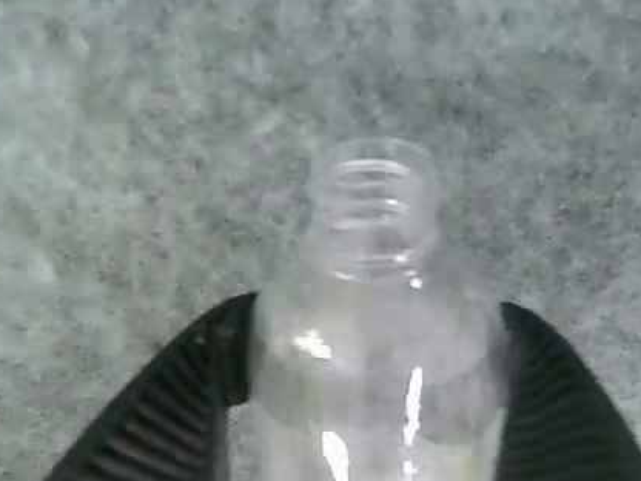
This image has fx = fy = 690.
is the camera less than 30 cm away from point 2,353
yes
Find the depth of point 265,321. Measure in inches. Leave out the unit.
4.9
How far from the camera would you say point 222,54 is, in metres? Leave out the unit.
0.118
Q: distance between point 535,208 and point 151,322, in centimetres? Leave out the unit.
8.0
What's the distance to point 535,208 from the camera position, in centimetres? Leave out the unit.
12.3
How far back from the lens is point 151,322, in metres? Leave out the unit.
0.146
